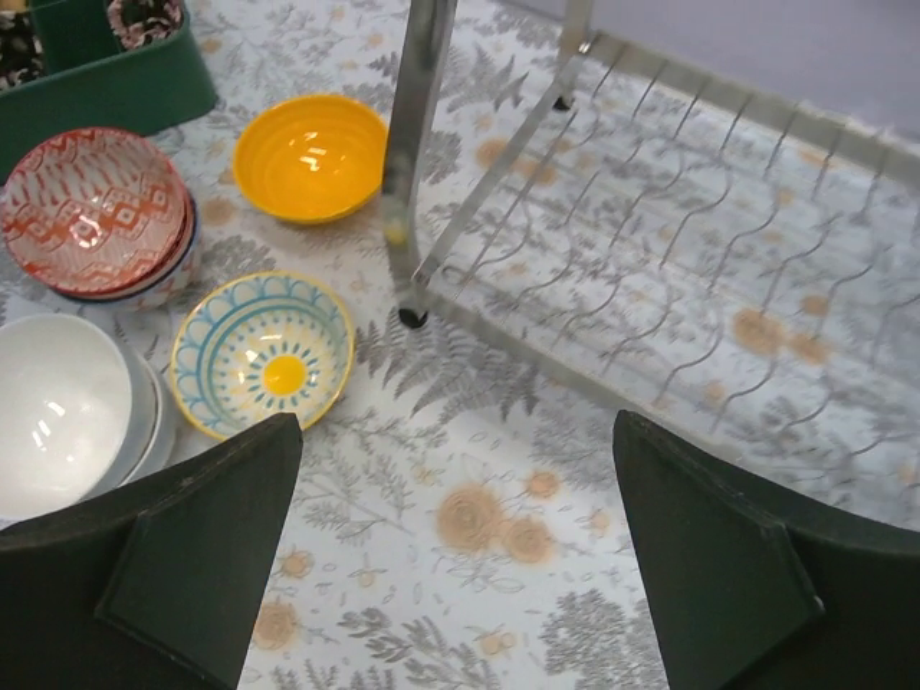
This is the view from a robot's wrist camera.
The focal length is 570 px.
**Question:** Relative to the gripper, how far over to the left or right is the red-patterned bowl @ column 94, row 201? A rough figure will do.
**Answer:** Just about 11 inches to the left.

**Question:** What is the current distance between the fingertips and the yellow bowl @ column 308, row 158? A rough figure will do.
**Answer:** My estimate: 16 inches.

**Question:** What's the camera's distance to the yellow-rimmed bowl @ column 263, row 348? A rough figure will do.
**Answer:** Looks like 17 inches.

**Question:** How much approach distance remains between the fingertips and the white bowl @ column 78, row 396? A rough figure will do.
**Answer:** 5 inches from the fingertips.

**Question:** Compared with the jaws, is the white bowl @ column 78, row 396 on the left or the right?
**Answer:** I'm going with left.

**Question:** lateral delta fingertips to the yellow-rimmed bowl @ column 263, row 348
A rough figure will do.
**Answer:** 6 inches to the left or so.

